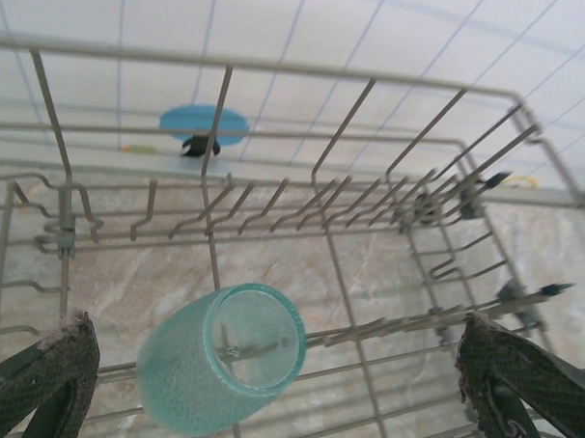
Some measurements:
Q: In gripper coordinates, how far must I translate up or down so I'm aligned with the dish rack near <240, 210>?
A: down 10.6 cm
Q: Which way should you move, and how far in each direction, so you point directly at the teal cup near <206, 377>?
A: left 3.2 cm and down 7.2 cm
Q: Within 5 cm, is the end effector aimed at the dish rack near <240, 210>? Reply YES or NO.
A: NO
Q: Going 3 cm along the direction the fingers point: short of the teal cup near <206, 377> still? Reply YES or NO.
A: YES
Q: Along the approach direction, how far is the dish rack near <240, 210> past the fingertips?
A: 26.9 cm
